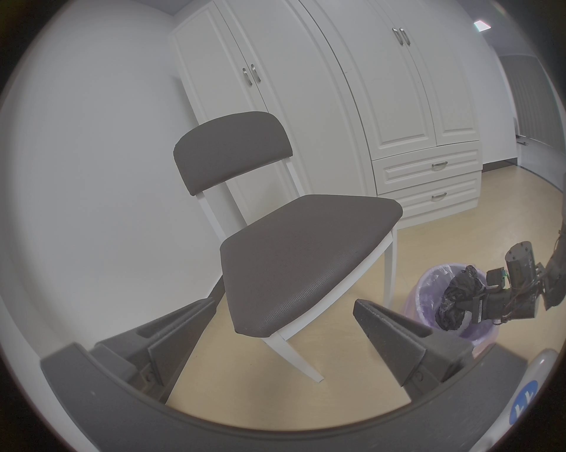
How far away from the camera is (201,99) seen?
628 mm

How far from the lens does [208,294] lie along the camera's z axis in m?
0.795

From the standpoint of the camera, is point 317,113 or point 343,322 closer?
point 343,322

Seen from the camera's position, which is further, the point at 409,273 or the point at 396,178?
the point at 396,178

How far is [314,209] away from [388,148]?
1.889 ft

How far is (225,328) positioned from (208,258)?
0.414 m

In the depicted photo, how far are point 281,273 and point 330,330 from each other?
0.454 meters

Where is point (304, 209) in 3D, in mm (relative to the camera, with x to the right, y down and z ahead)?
(62, -48, 423)

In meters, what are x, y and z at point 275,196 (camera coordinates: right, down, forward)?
(-0.042, -0.172, 0.847)

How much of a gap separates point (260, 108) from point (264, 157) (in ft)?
1.237

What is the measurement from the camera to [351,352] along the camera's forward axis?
38.9cm

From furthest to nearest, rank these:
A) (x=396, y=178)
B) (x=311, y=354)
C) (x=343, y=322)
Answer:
(x=396, y=178), (x=343, y=322), (x=311, y=354)

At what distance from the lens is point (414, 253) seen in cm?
60.9

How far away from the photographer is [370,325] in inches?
2.76

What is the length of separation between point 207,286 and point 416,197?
129.9 cm

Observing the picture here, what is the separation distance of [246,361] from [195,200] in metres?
0.895

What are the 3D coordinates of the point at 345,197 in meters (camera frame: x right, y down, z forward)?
(0.170, -0.079, 0.387)

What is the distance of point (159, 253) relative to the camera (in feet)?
1.934

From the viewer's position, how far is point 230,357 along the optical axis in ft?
1.651

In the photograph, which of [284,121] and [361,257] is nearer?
[361,257]

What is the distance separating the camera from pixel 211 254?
35.40 inches

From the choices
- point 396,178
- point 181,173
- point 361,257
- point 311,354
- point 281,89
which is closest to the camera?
point 361,257

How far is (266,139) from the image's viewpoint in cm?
47.7
